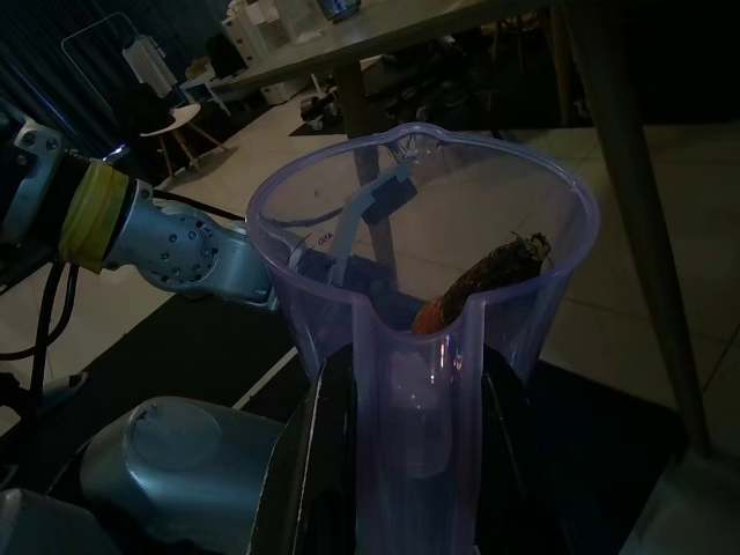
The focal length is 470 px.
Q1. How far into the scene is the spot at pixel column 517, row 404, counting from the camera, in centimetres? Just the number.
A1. 7.5

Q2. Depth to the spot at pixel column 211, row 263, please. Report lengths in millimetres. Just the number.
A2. 309

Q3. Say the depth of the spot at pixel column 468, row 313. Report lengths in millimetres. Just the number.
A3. 87

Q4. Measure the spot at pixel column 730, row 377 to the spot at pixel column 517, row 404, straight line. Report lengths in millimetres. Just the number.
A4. 964

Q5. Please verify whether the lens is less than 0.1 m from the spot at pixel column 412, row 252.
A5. No

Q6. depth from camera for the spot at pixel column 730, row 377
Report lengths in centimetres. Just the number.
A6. 80.7

